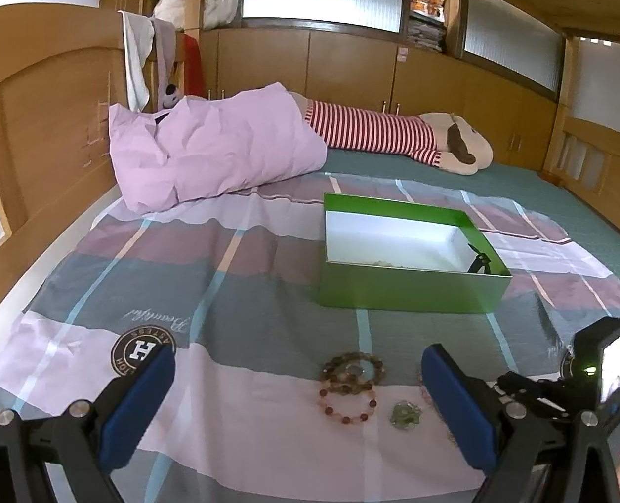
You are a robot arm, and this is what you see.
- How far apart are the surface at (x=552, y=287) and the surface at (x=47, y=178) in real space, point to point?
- The surface at (x=47, y=178) lies at a distance from the surface at (x=552, y=287) of about 966 millimetres.
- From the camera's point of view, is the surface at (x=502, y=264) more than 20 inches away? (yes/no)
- no
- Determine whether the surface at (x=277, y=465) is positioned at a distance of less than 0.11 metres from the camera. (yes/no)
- no
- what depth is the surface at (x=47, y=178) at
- The estimated depth of the surface at (x=47, y=178) from the camera is 363 millimetres.
